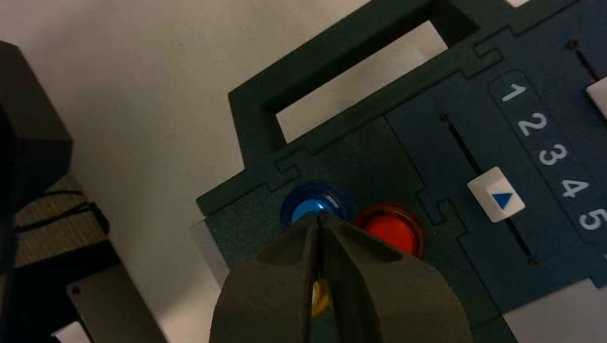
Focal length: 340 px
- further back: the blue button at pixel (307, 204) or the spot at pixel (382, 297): The blue button at pixel (307, 204)
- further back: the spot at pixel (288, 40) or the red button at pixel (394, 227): The spot at pixel (288, 40)
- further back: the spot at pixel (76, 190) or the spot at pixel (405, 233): The spot at pixel (76, 190)
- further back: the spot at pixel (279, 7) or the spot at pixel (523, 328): The spot at pixel (279, 7)
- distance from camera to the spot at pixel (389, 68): 9 inches
